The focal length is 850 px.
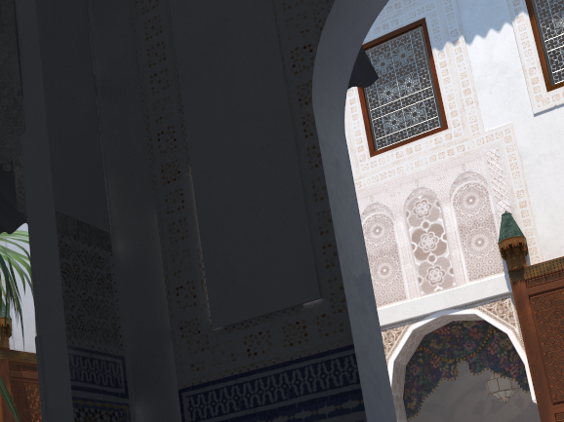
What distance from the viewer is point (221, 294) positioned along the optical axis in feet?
5.89

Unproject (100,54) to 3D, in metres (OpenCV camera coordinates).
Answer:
(-0.45, -0.38, 2.18)

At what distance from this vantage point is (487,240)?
638 centimetres

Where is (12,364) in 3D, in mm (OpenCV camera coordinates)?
(-1976, 1115, 6091)

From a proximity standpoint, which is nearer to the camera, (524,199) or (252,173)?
(252,173)

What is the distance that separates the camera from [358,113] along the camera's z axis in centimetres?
719

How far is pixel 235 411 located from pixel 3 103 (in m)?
0.82

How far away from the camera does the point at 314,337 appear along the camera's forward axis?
1.67 meters

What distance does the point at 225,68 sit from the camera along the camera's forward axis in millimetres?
1951

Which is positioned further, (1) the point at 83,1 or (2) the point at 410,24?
(2) the point at 410,24

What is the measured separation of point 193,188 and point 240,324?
334 millimetres

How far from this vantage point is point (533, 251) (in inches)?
244

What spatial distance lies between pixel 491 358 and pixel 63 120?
505 centimetres

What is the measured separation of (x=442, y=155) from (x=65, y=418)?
5.49m

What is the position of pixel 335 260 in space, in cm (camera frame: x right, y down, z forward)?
(10, 10, 170)

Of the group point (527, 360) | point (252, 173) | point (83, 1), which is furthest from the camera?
point (527, 360)

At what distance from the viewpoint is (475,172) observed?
6.57 meters

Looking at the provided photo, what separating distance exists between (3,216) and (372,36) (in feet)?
15.6

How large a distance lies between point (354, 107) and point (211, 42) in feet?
17.4

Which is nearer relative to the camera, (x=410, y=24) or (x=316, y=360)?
(x=316, y=360)

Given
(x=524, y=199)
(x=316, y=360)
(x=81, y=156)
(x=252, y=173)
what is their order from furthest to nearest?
(x=524, y=199) > (x=81, y=156) > (x=252, y=173) > (x=316, y=360)

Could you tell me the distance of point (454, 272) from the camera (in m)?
6.43

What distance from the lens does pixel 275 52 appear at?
1897mm
